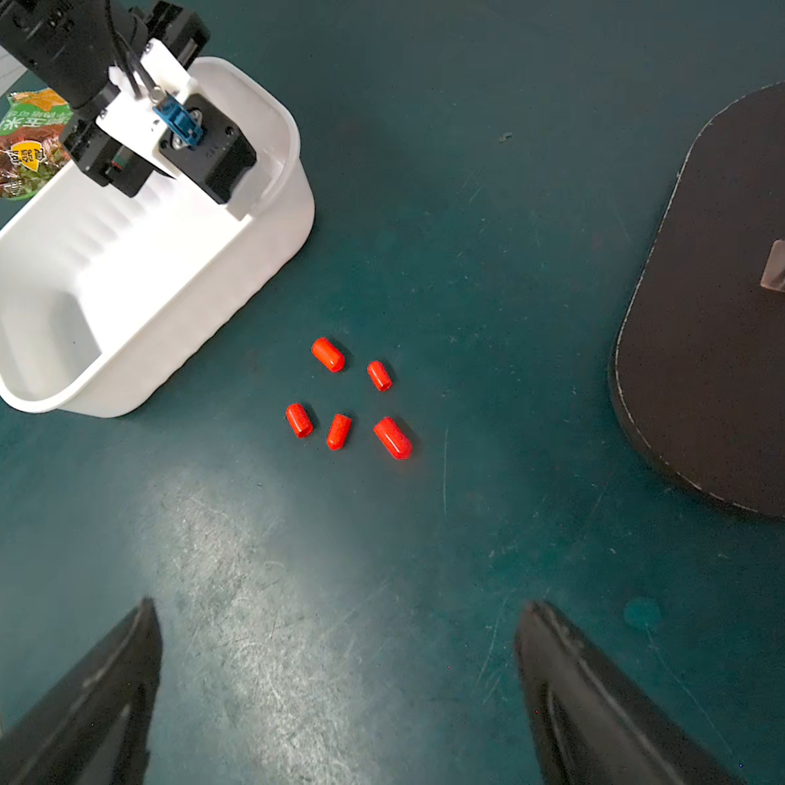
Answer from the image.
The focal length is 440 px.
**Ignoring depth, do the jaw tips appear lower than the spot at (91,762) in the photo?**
no

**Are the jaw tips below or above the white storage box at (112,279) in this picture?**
below

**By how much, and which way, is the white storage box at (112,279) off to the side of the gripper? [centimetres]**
19.2 to the left

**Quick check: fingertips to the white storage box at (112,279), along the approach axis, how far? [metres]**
0.317

